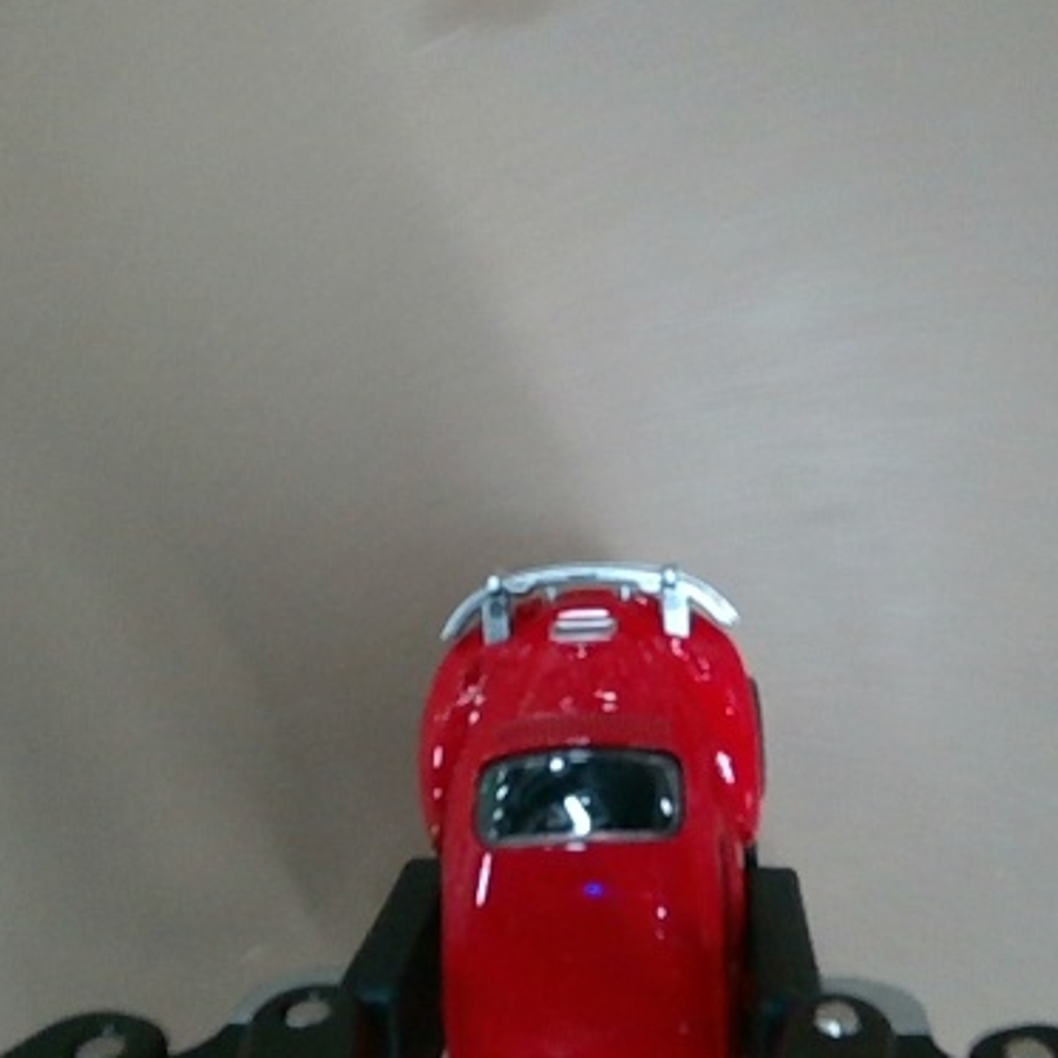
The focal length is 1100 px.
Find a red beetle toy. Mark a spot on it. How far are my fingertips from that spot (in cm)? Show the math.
Where the fingertips would meet: pixel (607, 931), depth ≈ 16.4 cm
Red beetle toy: pixel (594, 713), depth ≈ 13.9 cm
Forward = object depth − fingertip depth = 13.9 − 16.4 = -2.5 cm
Right of the fingertips ≈ 0.0 cm
Down from the fingertips ≈ -3.7 cm
Straight-line distance = √(forward² + right² + down²) = √((-2.5)² + 0.0² + (-3.7)²) = 4.5 cm
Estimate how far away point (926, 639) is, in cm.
21.0
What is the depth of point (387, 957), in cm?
13.1
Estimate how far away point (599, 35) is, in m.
0.202
